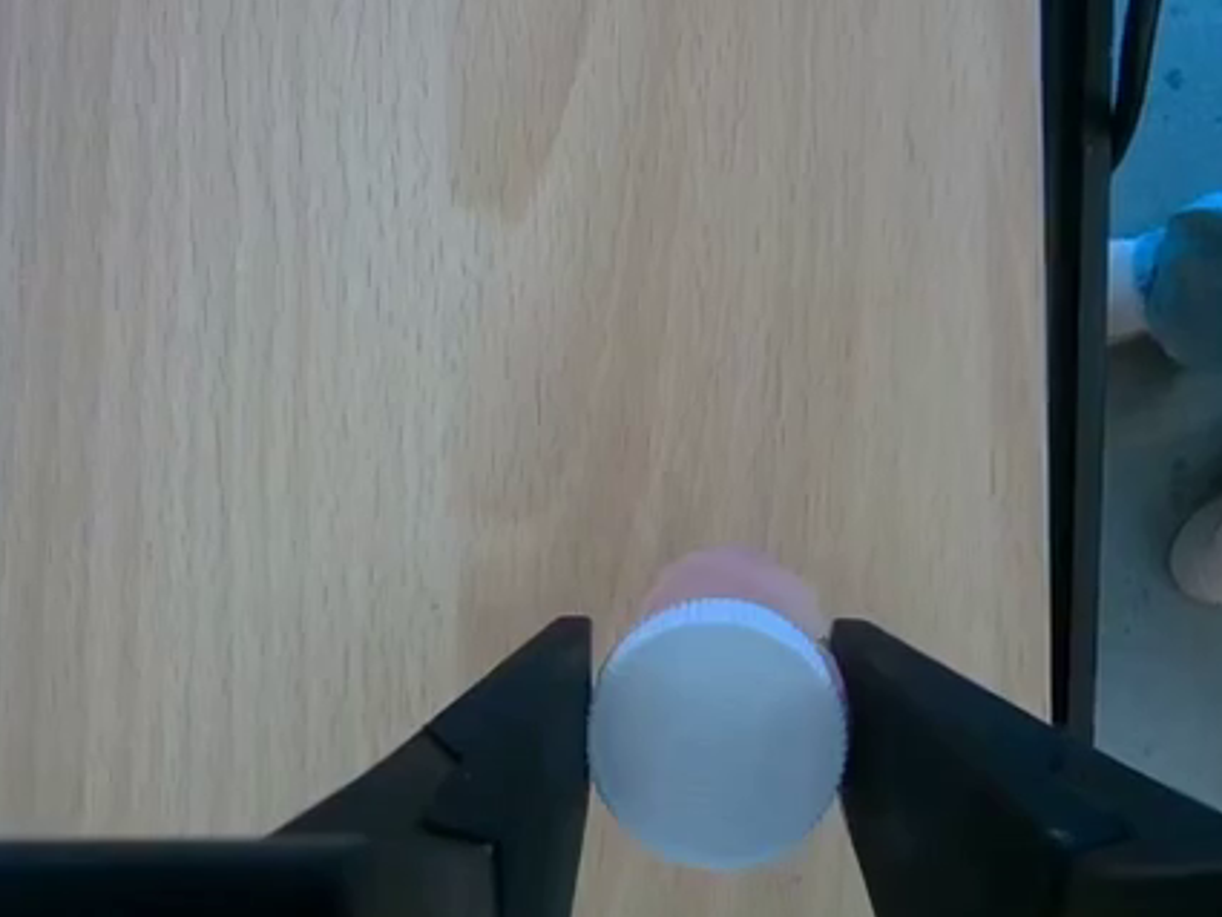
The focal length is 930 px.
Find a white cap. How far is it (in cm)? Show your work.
Location: (717, 731)
Opposite edges: (718, 599), (718, 866)
Size in pixels = 866 - 599 = 267 px
True size ≈ 2.7 cm
Distance from the camera = focal length * true size / size in pixels = 930 * 2.7 / 267 = 9.4 cm
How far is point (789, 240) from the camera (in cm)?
16.6
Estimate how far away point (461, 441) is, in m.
0.164
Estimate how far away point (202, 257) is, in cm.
16.3
